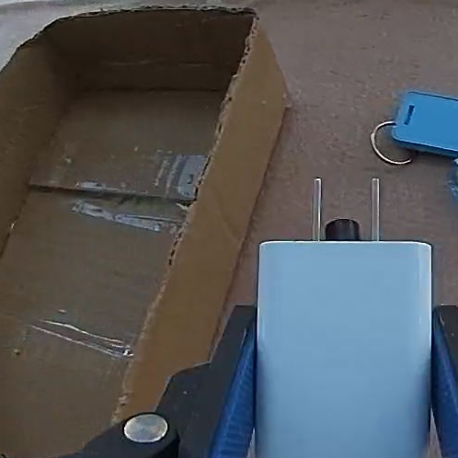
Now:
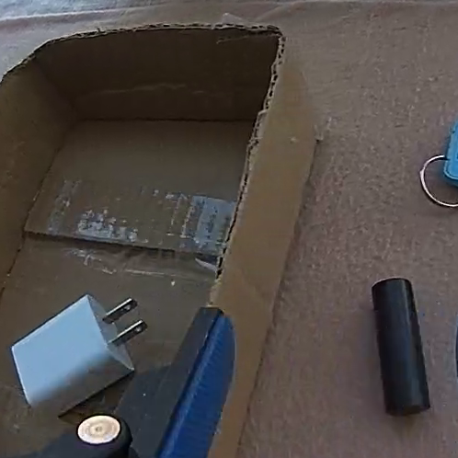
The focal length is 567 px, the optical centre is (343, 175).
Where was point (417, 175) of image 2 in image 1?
[369, 137]
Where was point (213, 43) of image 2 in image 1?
[200, 22]
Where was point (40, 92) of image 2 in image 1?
[49, 64]
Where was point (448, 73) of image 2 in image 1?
[403, 53]
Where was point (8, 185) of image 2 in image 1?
[17, 143]
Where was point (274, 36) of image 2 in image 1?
[249, 16]
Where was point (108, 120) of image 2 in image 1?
[106, 91]
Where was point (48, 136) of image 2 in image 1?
[53, 103]
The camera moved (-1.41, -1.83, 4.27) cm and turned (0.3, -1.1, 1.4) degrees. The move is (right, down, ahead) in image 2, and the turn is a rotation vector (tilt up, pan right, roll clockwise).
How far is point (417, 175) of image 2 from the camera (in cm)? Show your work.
In image 1: (369, 137)
Lens distortion: small
With the camera's turn undone = (369, 137) rotated by (-0.3, 1.1, -1.4) degrees = (379, 139)
Shift in x = 379 - 417 = -38 px
Pixels from centre = 379 - 343 = 36 px
Depth = (focal length * move right - pixels from centre * move ahead) / shift = (567 * (-1.41) - 36 * 4.27) / (-38) = (-799.47 - 153.72) / (-38) = -953.19 / (-38) = 25.1 cm
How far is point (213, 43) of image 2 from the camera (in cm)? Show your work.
In image 1: (200, 22)
Lens distortion: too large to triangulate
Depth: about 24.5 cm
